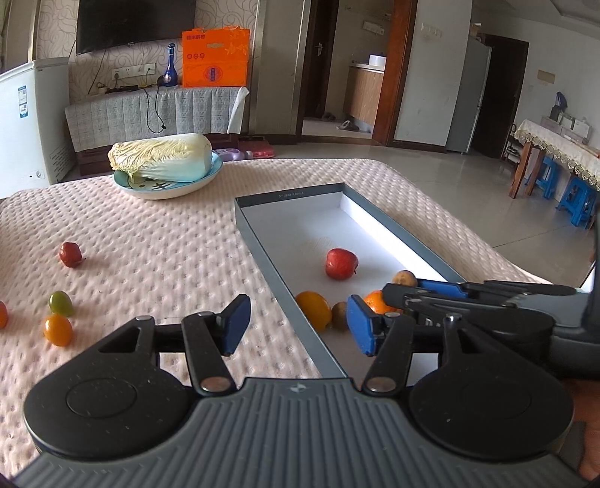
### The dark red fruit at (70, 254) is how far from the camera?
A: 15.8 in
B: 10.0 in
B

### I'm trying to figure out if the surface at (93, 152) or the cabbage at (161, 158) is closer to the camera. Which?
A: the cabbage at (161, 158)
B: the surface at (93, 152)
A

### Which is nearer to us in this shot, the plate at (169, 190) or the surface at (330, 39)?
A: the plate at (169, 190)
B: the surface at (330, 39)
A

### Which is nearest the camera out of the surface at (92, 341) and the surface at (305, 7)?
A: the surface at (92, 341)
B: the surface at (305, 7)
A

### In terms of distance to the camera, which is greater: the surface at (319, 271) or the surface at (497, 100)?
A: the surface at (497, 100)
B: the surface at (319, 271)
A

